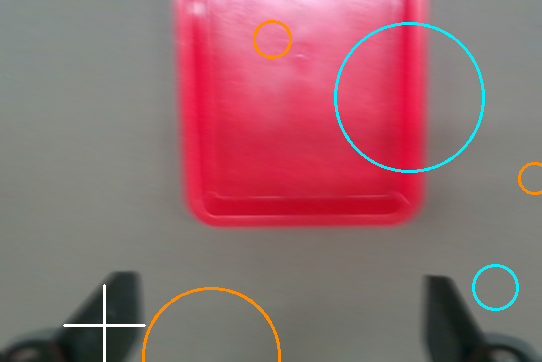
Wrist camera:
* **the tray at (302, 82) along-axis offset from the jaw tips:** 39.5 centimeters
